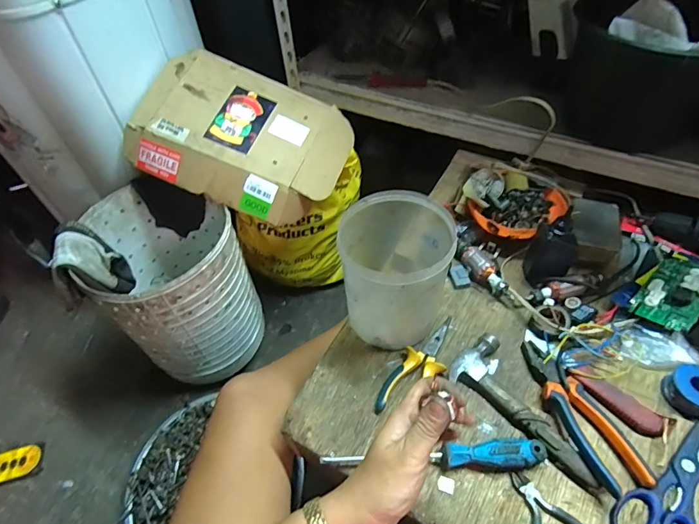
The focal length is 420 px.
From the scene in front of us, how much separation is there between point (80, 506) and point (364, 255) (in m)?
0.71

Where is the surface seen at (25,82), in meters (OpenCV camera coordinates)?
(-0.488, -0.270, 0.612)

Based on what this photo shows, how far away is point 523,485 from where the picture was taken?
0.47 m

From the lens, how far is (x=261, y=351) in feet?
3.12

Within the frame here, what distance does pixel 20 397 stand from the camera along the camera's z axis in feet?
2.89

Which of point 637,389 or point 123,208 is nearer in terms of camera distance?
point 637,389

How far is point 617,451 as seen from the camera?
1.577 feet

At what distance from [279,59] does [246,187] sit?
354 millimetres

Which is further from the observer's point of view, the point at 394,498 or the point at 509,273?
the point at 509,273

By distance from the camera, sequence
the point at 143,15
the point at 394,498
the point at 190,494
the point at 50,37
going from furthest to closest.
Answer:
the point at 143,15, the point at 50,37, the point at 190,494, the point at 394,498

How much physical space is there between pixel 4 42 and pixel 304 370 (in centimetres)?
62.7

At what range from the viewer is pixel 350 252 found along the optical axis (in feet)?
1.85

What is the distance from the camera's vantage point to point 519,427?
498mm

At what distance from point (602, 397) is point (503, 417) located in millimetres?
123

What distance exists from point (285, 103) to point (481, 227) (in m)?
0.40

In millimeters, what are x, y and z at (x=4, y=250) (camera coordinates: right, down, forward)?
(-923, -30, 1089)

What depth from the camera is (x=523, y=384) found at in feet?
1.79

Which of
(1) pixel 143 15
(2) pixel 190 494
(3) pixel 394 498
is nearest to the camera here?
(3) pixel 394 498

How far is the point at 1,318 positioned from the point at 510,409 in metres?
1.20

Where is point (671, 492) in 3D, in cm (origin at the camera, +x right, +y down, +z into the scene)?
(34.3, 24.5, 45.2)

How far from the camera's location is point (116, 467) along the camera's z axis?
2.626 ft

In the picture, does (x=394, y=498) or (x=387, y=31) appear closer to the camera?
(x=394, y=498)

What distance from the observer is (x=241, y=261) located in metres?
0.75
